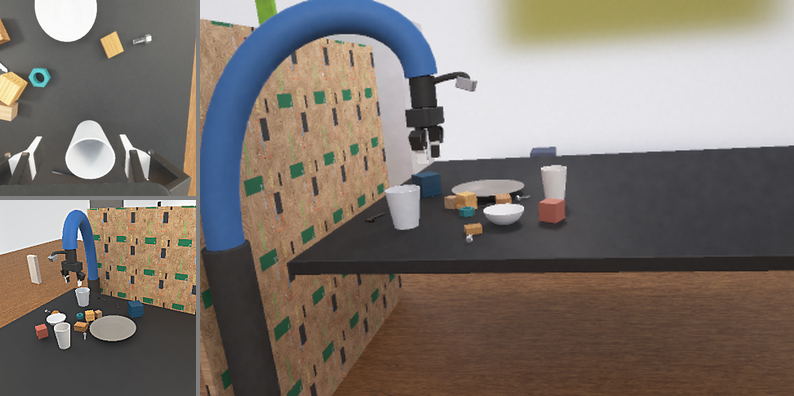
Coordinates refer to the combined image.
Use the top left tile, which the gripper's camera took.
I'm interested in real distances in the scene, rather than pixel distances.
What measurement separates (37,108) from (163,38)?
0.271 metres

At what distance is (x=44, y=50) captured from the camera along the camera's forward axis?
280mm

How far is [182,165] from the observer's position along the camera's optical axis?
0.377m

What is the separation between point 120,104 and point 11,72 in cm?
21.8

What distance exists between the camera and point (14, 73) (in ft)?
0.938

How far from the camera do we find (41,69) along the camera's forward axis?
0.903ft

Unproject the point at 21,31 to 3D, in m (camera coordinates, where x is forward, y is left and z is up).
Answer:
(0.267, 0.133, 0.116)

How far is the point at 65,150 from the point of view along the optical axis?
1.122 feet

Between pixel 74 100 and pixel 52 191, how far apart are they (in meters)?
0.237

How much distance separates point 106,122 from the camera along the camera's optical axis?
33.0 centimetres

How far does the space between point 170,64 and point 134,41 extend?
0.083 metres

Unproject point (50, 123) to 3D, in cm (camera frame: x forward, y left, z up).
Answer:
(32.1, 9.9, -5.3)

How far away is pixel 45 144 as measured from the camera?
1.096 ft

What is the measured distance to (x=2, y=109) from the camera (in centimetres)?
27.5
